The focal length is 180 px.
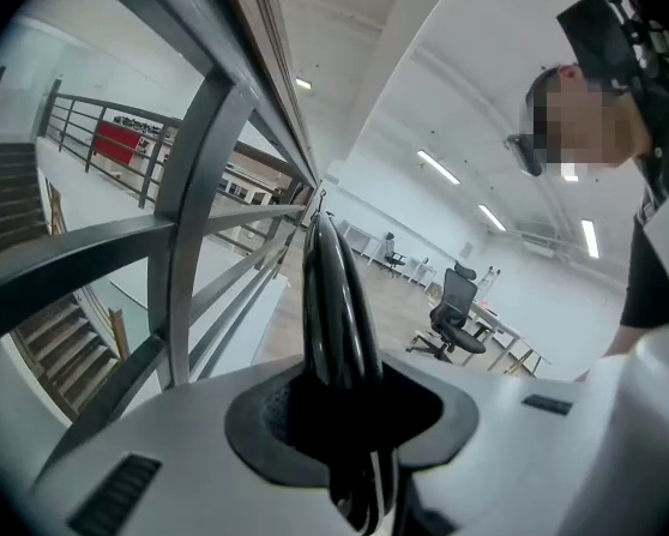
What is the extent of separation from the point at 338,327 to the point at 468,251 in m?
7.142

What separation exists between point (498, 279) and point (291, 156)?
669.9 centimetres

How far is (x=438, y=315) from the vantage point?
5.392 ft

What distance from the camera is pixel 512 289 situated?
3915 mm

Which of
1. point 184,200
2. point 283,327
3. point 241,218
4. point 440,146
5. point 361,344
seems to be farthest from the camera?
point 440,146

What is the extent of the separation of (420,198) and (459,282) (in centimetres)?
388.9

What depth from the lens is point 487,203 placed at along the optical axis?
4111mm

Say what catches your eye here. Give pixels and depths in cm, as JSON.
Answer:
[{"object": "thin panel", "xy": [329, 311], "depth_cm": 9.7}]

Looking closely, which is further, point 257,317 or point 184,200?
point 257,317

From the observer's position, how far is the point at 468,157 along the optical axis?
3000 mm

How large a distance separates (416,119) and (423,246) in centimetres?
367.2

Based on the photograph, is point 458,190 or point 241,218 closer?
point 241,218

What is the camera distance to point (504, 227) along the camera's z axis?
3835mm

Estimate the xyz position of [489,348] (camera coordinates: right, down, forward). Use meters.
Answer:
(3.504, 1.871, 3.105)

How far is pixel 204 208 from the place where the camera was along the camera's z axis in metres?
0.178

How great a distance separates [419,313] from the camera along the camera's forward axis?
301.7cm

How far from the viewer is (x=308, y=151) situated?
46.6cm

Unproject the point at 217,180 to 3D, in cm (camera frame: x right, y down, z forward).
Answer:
(-13.5, -9.9, 17.7)
